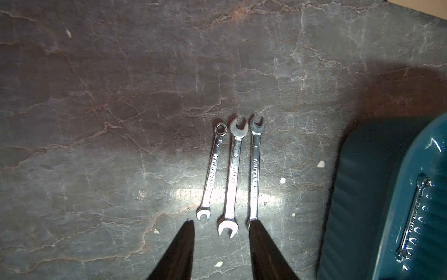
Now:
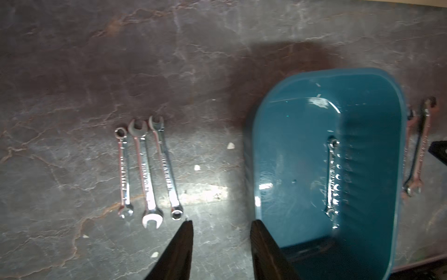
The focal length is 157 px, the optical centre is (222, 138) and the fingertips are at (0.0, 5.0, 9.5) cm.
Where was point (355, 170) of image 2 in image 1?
[444, 216]
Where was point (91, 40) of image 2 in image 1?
[214, 23]
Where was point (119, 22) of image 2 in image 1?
[245, 10]
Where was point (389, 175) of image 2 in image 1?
out of view
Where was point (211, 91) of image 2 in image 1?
[316, 102]
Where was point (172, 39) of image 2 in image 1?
[292, 39]
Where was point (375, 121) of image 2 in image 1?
out of view
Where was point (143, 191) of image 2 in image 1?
[225, 195]
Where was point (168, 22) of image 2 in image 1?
[294, 19]
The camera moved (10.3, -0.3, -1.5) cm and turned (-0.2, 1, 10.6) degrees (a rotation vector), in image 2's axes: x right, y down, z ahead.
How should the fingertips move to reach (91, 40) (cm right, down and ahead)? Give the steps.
In image 1: (214, 23)
Lens distortion: small
With the camera's turn undone = (214, 23) rotated by (0.2, -1, -10.6) degrees = (190, 26)
Parallax in x = 190 − 91 = 99 px
Pixels from centre = 190 − 222 = -32 px
Depth = (focal length × move right − pixels from centre × move ahead) ÷ parallax = (157 × 10.3 − (-32) × (-1.5)) ÷ 99 = (1617.1 − 48) ÷ 99 = 1569.1 ÷ 99 = 15.8 cm
Right of the camera ≈ -13.2 cm
Down from the camera ≈ -9.2 cm
Offset = (right, down, depth) − fingertips = (-13.2, -9.2, 15.8) − (0.0, 5.0, 9.5) = (-13.2, -14.2, 6.3) cm
Would closing now pinch that exact spot? no
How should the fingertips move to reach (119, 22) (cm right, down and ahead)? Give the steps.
In image 1: (245, 10)
Lens distortion: small
With the camera's turn undone = (245, 10) rotated by (0.2, -1, -10.6) degrees = (218, 7)
Parallax in x = 218 − 119 = 99 px
Pixels from centre = 218 − 222 = -4 px
Depth = (focal length × move right − pixels from centre × move ahead) ÷ parallax = (157 × 10.3 − (-4) × (-1.5)) ÷ 99 = (1617.1 − 6) ÷ 99 = 1611.1 ÷ 99 = 16.3 cm
Right of the camera ≈ -10.7 cm
Down from the camera ≈ -11.3 cm
Offset = (right, down, depth) − fingertips = (-10.7, -11.3, 16.3) − (0.0, 5.0, 9.5) = (-10.7, -16.3, 6.8) cm
Would closing now pinch that exact spot? no
